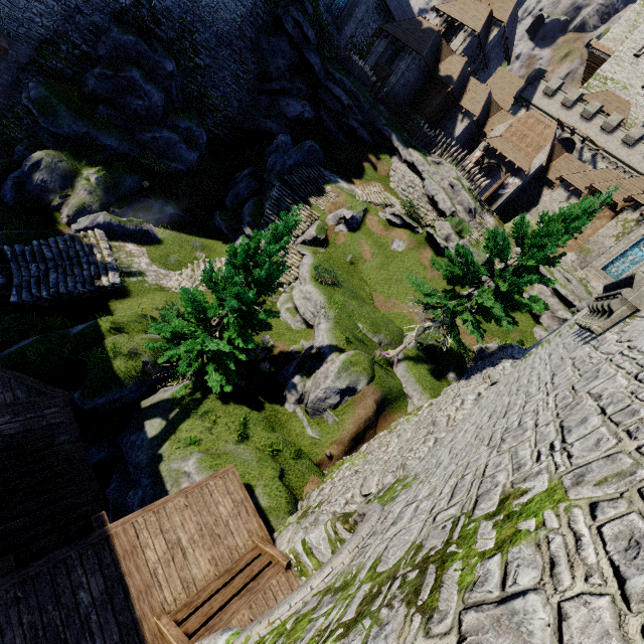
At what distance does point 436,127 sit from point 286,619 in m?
45.3

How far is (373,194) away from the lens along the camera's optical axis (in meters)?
29.8

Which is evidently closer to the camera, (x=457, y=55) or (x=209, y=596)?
(x=209, y=596)

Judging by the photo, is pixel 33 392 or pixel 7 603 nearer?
pixel 7 603

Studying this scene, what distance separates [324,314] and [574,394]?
473 inches

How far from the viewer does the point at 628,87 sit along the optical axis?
4303cm

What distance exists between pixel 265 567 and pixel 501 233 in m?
13.4

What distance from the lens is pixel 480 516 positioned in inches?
117

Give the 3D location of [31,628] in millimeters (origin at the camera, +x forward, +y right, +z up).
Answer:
(5137, -4631, -4888)

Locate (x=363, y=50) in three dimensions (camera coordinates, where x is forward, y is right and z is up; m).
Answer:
(45.72, 5.93, 38.50)

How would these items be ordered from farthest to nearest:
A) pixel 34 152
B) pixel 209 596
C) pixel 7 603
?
pixel 34 152 > pixel 209 596 > pixel 7 603

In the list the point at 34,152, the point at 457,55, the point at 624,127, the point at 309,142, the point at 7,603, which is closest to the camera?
the point at 7,603

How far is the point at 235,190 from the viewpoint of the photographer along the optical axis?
26.5 m

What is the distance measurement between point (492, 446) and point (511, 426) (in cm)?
58

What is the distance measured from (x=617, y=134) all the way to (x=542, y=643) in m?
57.8

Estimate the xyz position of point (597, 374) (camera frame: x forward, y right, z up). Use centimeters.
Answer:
(448, 383, -74)

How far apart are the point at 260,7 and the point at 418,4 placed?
246 ft

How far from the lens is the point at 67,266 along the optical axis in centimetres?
1540

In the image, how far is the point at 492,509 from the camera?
9.60ft

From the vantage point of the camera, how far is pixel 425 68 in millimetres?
33594

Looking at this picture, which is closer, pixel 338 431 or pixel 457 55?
pixel 338 431

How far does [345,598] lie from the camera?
3.38 m

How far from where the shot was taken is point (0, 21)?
18.2 metres
